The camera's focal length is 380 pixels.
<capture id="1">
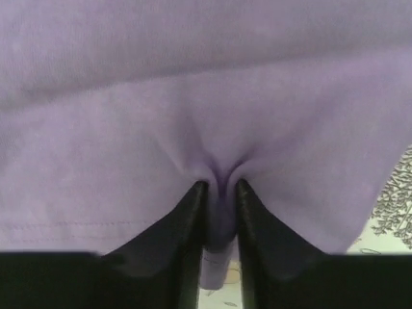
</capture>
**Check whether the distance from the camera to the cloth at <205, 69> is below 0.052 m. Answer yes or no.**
No.

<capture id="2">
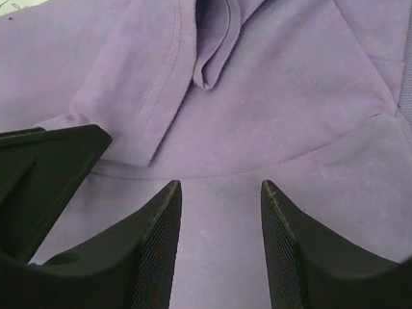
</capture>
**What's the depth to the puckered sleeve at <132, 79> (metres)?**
Its depth is about 0.210 m.

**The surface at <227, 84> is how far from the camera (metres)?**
I'd say 0.198 m.

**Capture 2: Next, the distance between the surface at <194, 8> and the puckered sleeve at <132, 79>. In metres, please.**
Estimated: 0.054 m.

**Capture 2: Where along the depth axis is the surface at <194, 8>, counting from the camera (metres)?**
Roughly 0.181 m.

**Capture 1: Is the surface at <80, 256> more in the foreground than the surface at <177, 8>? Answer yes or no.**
Yes.

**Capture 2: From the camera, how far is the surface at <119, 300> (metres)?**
Looks like 0.065 m.

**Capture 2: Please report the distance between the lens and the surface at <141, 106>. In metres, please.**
About 0.213 m.

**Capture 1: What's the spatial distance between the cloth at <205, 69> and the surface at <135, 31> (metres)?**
Estimated: 0.026 m.

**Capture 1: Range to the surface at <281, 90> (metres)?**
About 0.126 m.

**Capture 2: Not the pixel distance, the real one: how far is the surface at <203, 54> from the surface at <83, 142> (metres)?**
They're about 0.075 m apart.

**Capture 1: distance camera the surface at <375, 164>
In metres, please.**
I'd estimate 0.139 m.

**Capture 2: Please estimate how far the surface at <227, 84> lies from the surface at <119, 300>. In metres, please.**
roughly 0.149 m

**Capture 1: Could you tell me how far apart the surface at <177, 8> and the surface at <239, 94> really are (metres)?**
Around 0.034 m.

